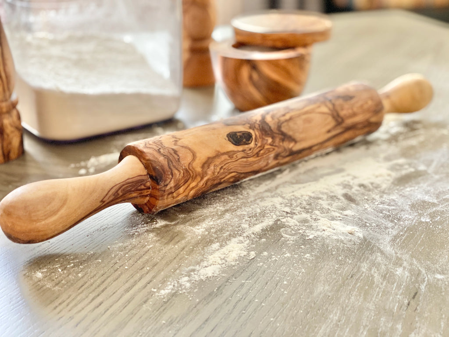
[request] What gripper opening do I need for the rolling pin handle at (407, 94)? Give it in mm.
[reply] 37 millimeters.
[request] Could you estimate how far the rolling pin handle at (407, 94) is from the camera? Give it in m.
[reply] 0.716 meters.
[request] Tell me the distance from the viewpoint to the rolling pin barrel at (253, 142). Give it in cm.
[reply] 59.6 centimeters.
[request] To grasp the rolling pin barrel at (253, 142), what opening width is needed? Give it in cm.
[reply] 5.0 centimeters.
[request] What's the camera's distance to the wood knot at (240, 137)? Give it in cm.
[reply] 59.1 centimeters.
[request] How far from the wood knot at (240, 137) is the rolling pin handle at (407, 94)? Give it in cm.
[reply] 21.5 centimeters.
